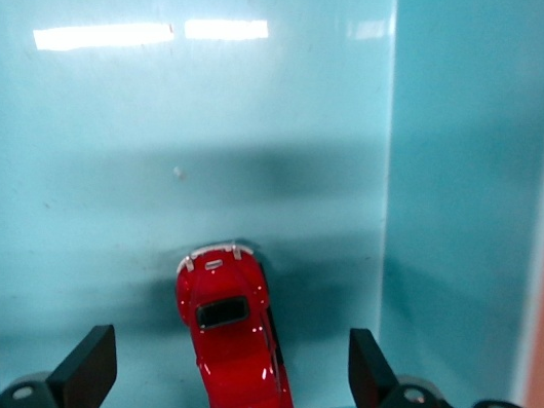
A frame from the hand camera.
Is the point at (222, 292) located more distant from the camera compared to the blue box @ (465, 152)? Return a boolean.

true

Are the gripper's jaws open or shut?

The gripper's jaws are open.

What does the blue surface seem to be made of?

Smooth, shiny plastic

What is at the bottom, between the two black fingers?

It is a red toy car.

